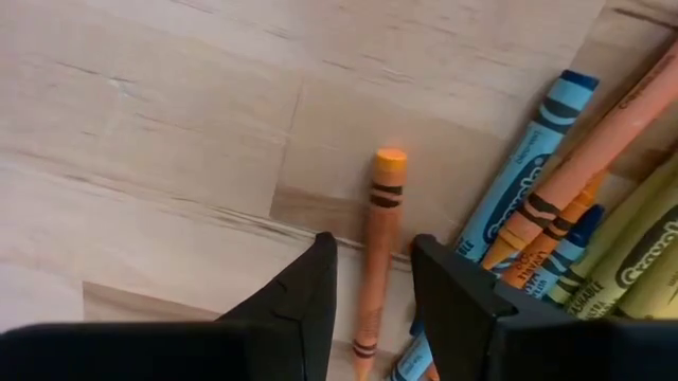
From the hand's current position, the orange crayon @ (653, 94) is to the right.
From the hand's current position, the blue wax crayon @ (570, 93) is to the right.
As shown by the wrist cam, the gripper reaches the orange crayon @ (653, 94) in aim by moving up.
